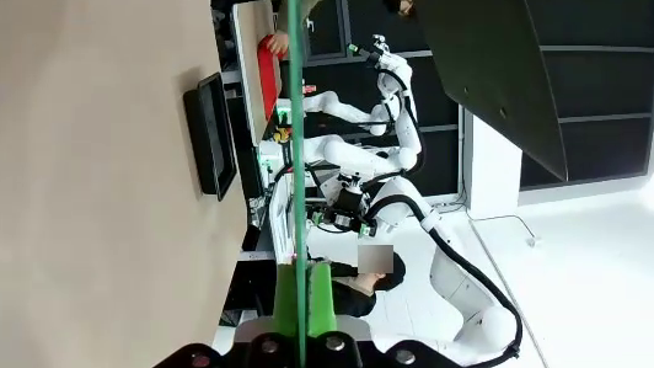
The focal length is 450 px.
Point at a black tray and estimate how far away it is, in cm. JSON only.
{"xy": [204, 101], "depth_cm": 69.5}
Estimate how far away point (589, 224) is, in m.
4.374
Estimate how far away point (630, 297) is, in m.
3.283
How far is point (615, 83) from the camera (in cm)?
446.1
